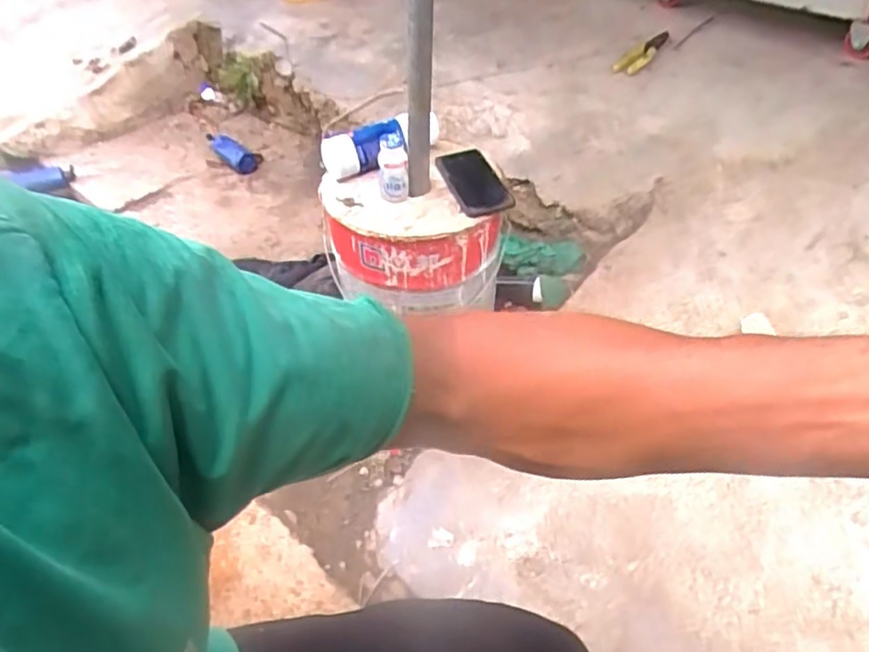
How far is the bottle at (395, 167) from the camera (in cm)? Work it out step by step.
Edges: (392, 132), (394, 202)
Real span ≈ 10.6 cm
Span in pixels = sqrt((394 - 392)^2 + (202 - 132)^2) = 70 px
Focal length ≈ 650 px
Distance = focal length * real span / span in pixels = 650 * 10.6 / 70 = 98.4 cm
